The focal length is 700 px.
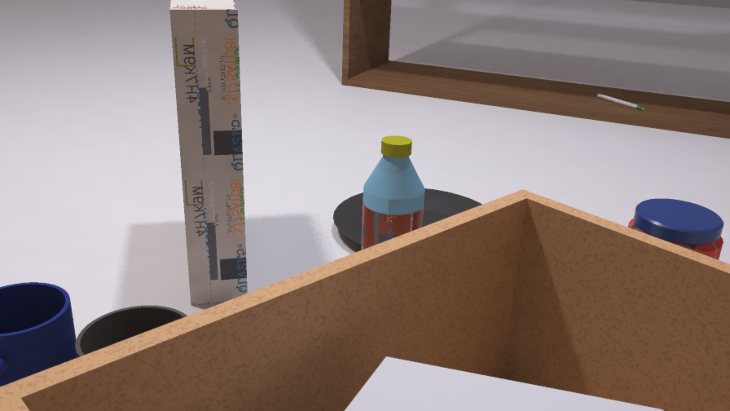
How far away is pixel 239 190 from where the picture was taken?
0.663 m

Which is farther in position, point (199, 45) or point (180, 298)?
point (180, 298)

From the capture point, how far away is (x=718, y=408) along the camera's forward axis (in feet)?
1.528

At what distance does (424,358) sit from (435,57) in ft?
4.917

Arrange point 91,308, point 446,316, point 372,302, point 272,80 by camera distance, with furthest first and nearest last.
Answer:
point 272,80, point 91,308, point 446,316, point 372,302

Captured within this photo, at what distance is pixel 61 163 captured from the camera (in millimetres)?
1055

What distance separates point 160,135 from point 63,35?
103.5 centimetres

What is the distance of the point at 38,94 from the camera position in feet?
4.641

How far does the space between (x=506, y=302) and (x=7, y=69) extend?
144.2 centimetres

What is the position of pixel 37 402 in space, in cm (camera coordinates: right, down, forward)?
(-14.6, 8.8, 31.2)

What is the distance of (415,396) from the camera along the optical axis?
383 millimetres

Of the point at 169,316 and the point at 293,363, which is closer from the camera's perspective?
the point at 293,363

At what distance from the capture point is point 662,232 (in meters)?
0.645

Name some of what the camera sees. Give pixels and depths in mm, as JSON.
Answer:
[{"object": "box", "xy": [210, 146], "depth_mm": 640}]

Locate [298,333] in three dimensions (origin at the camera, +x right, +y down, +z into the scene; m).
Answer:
(-0.039, 0.076, 0.414)

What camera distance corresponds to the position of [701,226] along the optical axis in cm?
64.3

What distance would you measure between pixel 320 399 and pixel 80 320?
328mm

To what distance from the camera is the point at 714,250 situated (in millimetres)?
644
